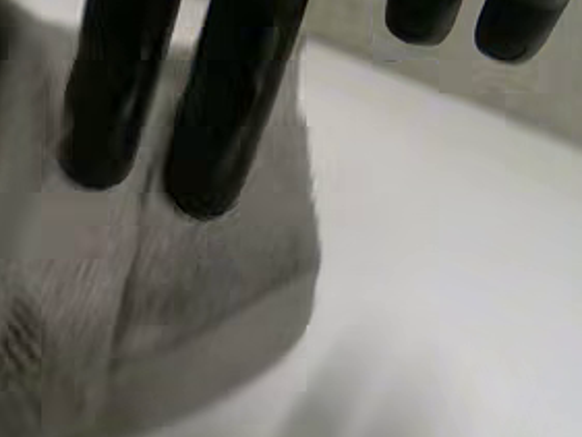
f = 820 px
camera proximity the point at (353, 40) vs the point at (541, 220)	the point at (541, 220)
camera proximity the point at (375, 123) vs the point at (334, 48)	the point at (375, 123)
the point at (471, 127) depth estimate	63.8 centimeters
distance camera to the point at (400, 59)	72.4 centimeters
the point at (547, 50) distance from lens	68.5 centimeters
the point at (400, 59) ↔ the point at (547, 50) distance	11.4 centimeters
